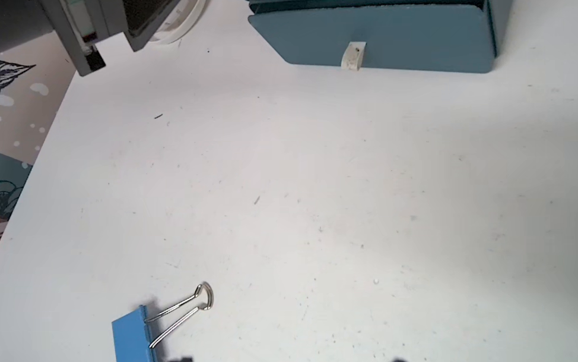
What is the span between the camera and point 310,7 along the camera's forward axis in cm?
28.6

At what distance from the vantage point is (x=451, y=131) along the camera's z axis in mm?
288

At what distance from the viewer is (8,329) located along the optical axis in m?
0.486

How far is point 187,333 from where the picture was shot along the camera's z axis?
13.80 inches

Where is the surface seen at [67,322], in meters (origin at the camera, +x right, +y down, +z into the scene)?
(-0.239, 0.140, 0.435)

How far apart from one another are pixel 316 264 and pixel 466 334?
4.29 inches

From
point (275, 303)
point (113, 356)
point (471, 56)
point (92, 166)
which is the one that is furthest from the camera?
point (92, 166)

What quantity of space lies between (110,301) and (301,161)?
0.790 feet

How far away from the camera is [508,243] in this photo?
9.83 inches

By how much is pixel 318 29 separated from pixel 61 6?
203 millimetres

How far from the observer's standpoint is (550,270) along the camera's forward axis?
0.236m

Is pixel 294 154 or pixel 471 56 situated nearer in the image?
pixel 471 56

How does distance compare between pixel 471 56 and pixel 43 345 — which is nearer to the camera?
pixel 471 56

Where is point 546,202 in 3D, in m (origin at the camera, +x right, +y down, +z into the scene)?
(0.155, 0.011, 0.246)

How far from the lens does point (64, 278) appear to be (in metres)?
0.462

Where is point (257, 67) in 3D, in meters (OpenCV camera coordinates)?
(-0.033, -0.111, 0.409)

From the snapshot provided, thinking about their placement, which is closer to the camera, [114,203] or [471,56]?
[471,56]

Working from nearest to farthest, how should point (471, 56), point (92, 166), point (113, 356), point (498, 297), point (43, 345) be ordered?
point (498, 297) < point (471, 56) < point (113, 356) < point (43, 345) < point (92, 166)

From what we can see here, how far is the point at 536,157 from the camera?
0.839ft

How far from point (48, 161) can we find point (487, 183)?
0.563 meters

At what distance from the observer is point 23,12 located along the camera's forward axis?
13.9cm

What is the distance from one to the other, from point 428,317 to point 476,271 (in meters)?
0.040

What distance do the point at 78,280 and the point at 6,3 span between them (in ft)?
1.243
